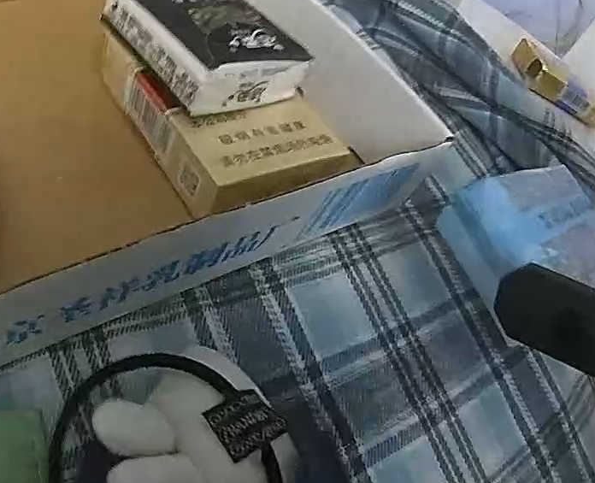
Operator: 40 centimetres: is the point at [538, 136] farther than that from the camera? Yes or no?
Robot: No.
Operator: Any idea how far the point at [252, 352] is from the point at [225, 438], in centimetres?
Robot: 4.4 centimetres.
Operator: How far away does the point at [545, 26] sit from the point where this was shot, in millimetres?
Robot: 1642 millimetres.
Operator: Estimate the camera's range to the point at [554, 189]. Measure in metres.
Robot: 0.148 metres.
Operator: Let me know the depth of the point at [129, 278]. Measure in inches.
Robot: 4.7 inches.
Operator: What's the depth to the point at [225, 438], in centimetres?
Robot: 10.9 centimetres.
